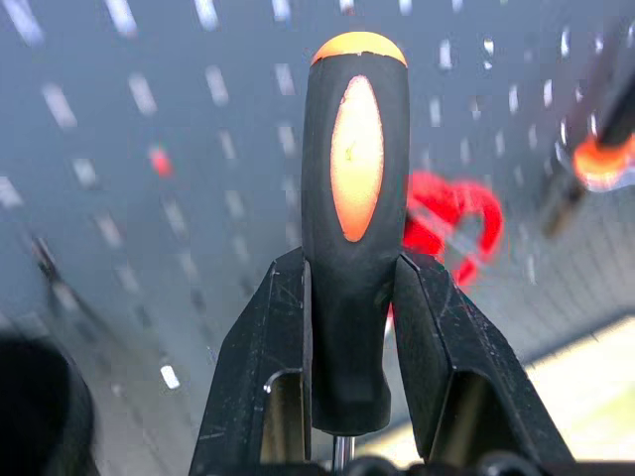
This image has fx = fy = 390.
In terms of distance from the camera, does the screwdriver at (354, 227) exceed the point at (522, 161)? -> No
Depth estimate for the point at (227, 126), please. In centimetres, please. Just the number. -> 14
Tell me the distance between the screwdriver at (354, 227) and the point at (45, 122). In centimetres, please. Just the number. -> 10
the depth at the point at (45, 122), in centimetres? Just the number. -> 12
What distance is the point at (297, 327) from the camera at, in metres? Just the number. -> 0.07
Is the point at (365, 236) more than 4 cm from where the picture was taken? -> Yes
